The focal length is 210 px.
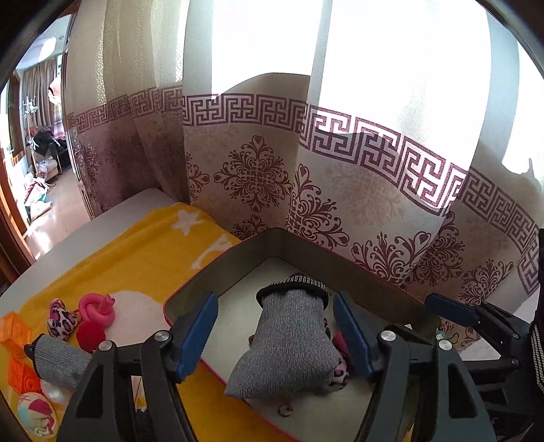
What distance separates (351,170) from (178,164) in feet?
1.050

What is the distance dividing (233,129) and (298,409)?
37.0cm

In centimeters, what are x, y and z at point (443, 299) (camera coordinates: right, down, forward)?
(15.2, 5.5, 13.8)

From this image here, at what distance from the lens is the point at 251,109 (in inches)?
10.72

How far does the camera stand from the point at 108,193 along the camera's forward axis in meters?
0.413

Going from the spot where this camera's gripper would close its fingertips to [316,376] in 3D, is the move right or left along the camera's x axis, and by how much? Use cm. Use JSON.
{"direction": "right", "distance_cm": 2.4}

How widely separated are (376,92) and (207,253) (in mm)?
297

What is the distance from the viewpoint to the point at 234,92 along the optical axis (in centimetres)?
24.8

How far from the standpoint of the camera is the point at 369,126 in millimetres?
165

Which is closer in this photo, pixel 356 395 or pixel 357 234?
pixel 356 395

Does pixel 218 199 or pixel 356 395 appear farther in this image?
pixel 218 199

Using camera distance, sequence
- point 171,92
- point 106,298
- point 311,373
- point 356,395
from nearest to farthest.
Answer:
point 311,373
point 356,395
point 106,298
point 171,92

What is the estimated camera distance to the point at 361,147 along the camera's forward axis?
180 millimetres

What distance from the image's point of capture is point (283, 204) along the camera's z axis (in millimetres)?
360

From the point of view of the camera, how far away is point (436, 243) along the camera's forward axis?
9.36 inches

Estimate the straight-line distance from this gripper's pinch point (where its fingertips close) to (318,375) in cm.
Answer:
5.9

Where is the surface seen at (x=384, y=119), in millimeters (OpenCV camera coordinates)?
(102, -112, 153)

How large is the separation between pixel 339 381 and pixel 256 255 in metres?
0.182

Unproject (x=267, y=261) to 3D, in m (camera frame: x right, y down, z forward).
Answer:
(-0.011, 0.031, 0.293)

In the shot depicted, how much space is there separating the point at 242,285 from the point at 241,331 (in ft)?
0.211

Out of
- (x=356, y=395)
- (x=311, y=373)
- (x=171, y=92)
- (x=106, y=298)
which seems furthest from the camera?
(x=171, y=92)

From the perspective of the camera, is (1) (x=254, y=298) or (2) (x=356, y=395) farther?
(1) (x=254, y=298)

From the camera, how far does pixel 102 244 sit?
0.298 meters

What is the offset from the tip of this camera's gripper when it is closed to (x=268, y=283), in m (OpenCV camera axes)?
(-0.009, 0.022, 0.136)

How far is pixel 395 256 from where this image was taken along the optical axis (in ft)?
0.609

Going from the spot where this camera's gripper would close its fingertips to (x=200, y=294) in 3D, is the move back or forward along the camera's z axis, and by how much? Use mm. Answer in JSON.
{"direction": "forward", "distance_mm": 80}

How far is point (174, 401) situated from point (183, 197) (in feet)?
1.349
